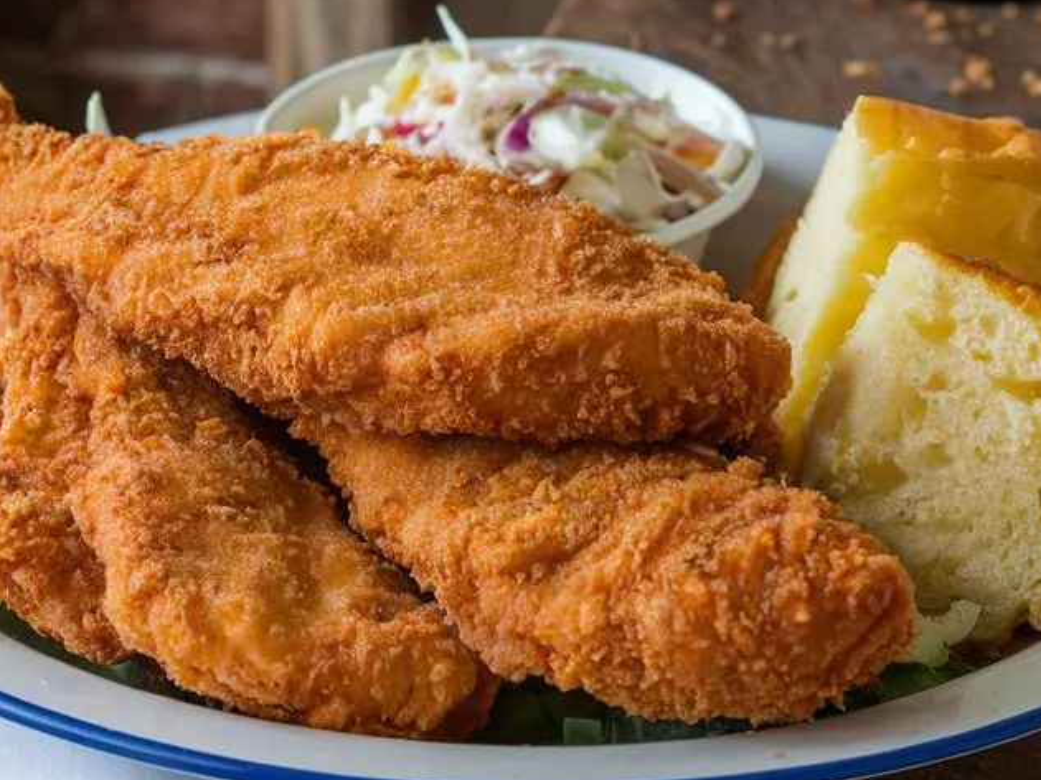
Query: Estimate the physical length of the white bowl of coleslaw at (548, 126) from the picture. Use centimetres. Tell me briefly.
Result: Probably 10.8 cm.
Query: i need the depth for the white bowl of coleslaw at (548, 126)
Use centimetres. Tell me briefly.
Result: Around 73.7 cm.
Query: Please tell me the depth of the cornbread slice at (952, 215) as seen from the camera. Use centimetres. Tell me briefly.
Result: Estimated at 65.7 cm.
